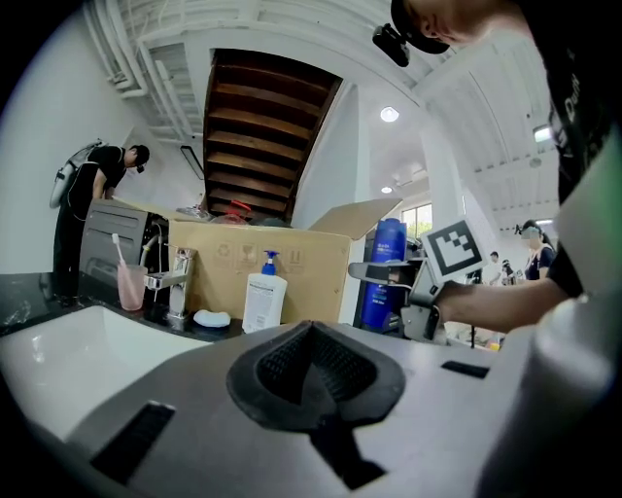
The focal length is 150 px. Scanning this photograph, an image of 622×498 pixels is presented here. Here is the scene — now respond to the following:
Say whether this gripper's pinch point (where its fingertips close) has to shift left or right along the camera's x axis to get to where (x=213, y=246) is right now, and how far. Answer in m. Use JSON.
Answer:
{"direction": "left", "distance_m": 0.256}

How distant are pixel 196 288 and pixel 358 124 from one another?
127.5 centimetres

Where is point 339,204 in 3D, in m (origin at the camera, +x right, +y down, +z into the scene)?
(0.187, -0.288, 0.927)

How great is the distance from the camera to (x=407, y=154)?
1.78 m

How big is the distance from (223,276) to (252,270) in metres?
0.08

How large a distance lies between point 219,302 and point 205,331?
0.10 meters

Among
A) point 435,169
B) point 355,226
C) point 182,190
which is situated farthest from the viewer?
point 182,190

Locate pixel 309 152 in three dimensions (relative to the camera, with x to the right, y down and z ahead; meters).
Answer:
(-0.018, -1.173, 1.596)

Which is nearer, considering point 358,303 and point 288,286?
point 288,286

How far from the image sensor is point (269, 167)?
1754 millimetres

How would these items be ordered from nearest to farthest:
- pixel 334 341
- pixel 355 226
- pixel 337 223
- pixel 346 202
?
pixel 334 341, pixel 355 226, pixel 337 223, pixel 346 202

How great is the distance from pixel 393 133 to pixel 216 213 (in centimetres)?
289.1

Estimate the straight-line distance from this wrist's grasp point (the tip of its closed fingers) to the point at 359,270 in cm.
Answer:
12.7

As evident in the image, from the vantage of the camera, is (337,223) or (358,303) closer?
(337,223)

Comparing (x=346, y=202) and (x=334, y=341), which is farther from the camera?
(x=346, y=202)

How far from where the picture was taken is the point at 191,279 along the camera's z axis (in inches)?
12.34

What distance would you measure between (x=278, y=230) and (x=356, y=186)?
0.61 m

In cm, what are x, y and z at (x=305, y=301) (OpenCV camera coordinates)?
(-1.5, 15.0, 40.6)

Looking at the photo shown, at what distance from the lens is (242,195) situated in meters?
2.08

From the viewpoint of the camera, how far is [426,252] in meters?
0.15

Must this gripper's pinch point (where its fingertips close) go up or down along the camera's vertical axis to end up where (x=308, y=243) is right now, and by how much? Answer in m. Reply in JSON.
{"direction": "up", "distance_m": 0.067}

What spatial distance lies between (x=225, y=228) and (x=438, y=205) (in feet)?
4.99

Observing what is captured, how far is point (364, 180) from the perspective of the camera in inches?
31.21

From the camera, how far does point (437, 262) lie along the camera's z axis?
0.438ft

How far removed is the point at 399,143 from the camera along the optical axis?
1634mm

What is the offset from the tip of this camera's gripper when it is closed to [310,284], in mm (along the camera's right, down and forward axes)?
(-9, 47, 294)

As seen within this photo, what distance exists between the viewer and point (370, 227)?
0.44 metres
